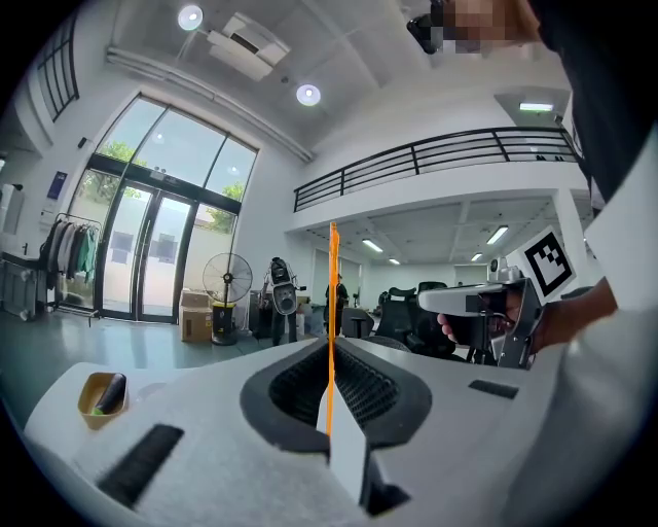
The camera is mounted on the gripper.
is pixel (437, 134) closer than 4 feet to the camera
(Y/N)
N

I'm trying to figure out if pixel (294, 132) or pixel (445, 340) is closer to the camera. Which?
Pixel (445, 340)

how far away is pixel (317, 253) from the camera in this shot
17.2 feet

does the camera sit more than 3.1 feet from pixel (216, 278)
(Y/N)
Y

